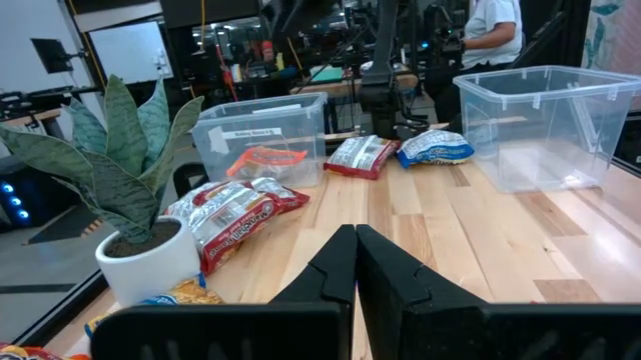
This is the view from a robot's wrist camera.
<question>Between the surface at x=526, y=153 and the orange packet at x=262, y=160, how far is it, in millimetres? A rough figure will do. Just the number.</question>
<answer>425</answer>
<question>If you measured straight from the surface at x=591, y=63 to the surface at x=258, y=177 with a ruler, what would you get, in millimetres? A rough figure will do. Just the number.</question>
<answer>3987</answer>
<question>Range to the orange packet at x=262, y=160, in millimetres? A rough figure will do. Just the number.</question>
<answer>601</answer>
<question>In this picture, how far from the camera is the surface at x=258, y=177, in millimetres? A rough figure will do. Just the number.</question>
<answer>618</answer>
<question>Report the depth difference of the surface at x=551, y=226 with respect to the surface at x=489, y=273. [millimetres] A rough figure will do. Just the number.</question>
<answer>57</answer>
